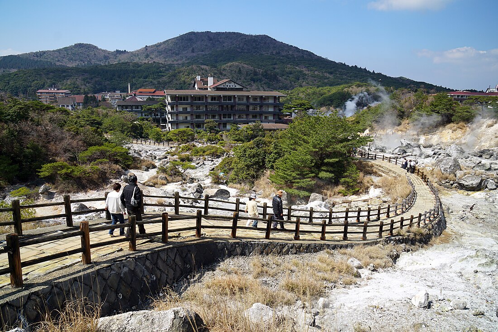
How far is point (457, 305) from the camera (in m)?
6.621
